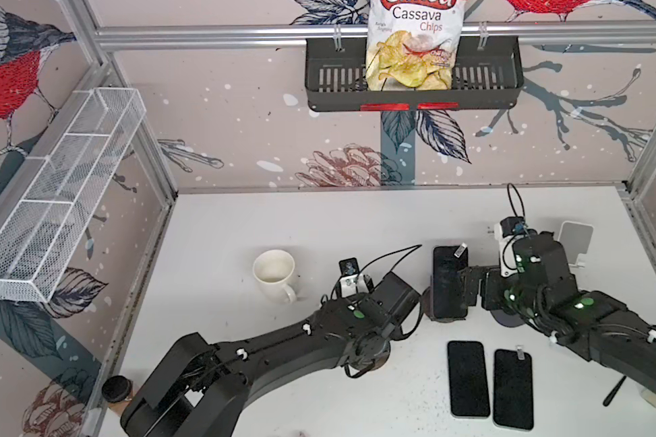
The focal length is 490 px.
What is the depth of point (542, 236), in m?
0.689
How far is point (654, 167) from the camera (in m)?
1.206
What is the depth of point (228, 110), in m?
1.104
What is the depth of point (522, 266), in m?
0.673
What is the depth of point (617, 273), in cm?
106.9
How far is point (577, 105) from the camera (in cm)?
111.1
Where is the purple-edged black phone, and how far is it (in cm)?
(445, 257), 94.4 cm
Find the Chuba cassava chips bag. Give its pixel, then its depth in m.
(413, 42), 0.875 m
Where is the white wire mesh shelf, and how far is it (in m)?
(95, 126), 0.916 m
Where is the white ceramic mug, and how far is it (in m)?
(272, 269), 1.004 m
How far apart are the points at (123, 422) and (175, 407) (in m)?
0.054
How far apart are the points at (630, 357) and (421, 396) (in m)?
0.432
